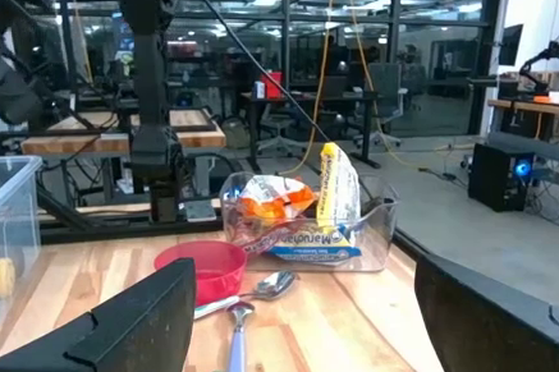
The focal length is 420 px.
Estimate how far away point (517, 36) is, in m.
3.61
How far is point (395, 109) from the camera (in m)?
4.56
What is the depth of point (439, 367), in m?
0.41
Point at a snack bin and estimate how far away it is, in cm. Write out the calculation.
Location: (301, 244)
Edge pixels: (223, 221), (393, 225)
Span in the image = √((393 - 223)² + (225 - 221)²) = 170 px
Physical span ≈ 24.9 cm
Distance from the camera = focal length · physical span / span in the image = 420 · 24.9 / 170 = 61.5 cm
